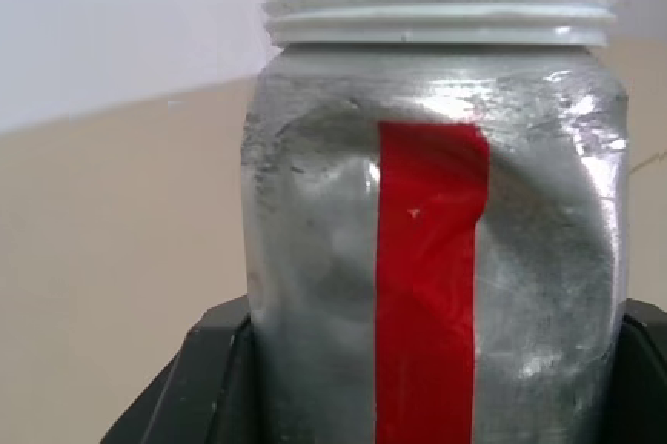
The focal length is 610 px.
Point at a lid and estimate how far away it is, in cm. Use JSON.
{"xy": [441, 0], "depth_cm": 6.3}
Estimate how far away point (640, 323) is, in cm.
7.6
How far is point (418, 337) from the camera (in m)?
0.066
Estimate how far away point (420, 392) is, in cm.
6.8
